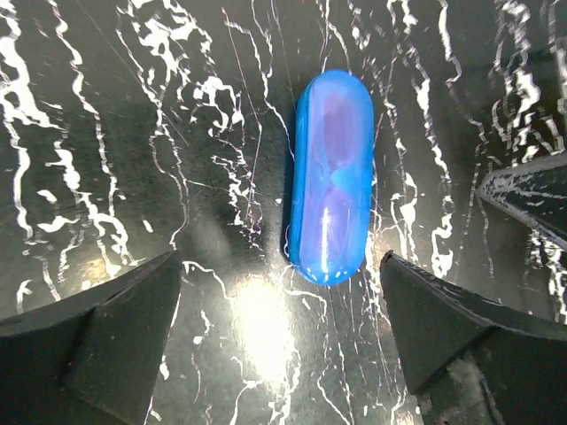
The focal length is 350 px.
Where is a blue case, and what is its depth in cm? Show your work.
Pixel: (331, 201)
Edges: (326, 284), (338, 70)
Span in the image = sqrt((338 - 326)^2 + (284 - 70)^2) = 214 px
Actual span: about 16.0 cm
Depth = focal length * actual span / span in the image = 350 * 16.0 / 214 = 26.2 cm
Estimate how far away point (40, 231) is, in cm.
23.8
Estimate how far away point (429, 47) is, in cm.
31.9
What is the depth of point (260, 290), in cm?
27.9
